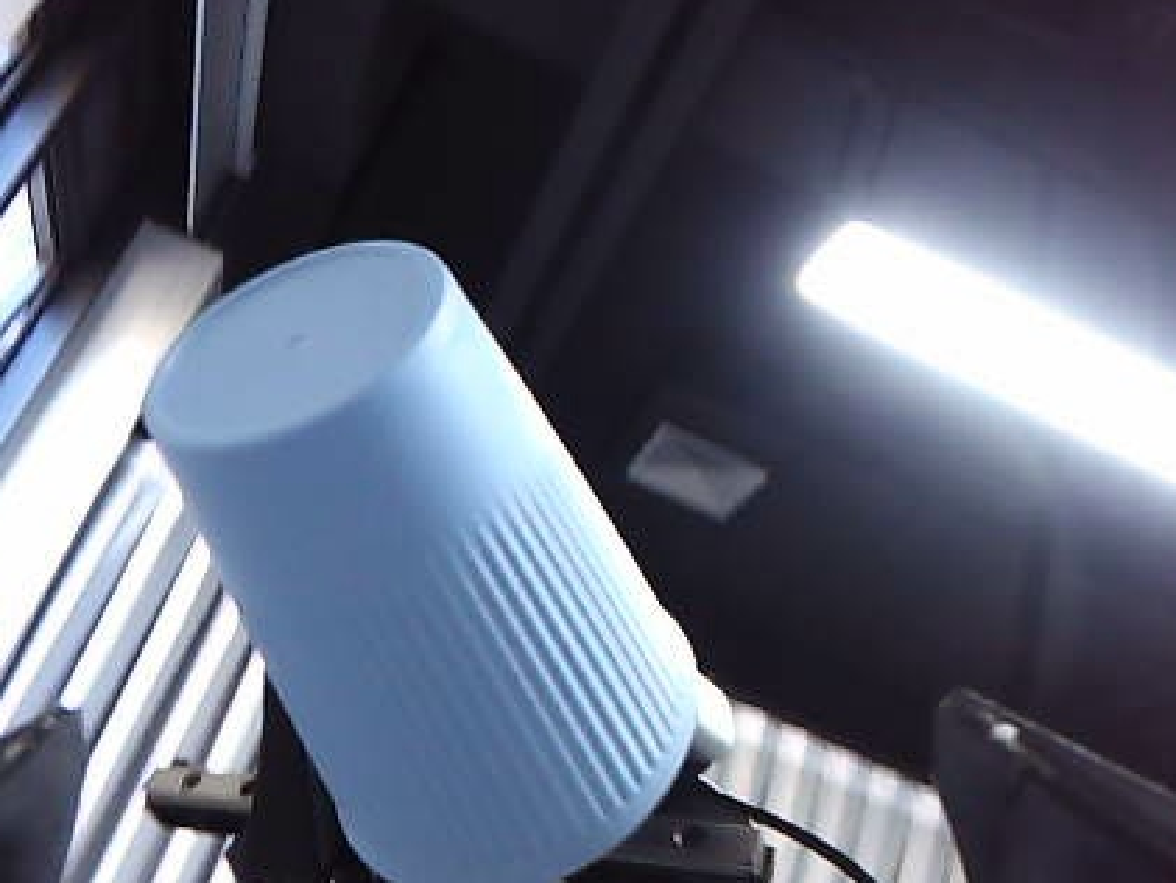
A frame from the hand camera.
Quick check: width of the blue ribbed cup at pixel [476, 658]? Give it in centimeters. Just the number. 6.6
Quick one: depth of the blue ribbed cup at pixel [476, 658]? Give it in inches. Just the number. 8.7
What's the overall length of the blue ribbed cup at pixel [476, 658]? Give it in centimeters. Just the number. 12.9
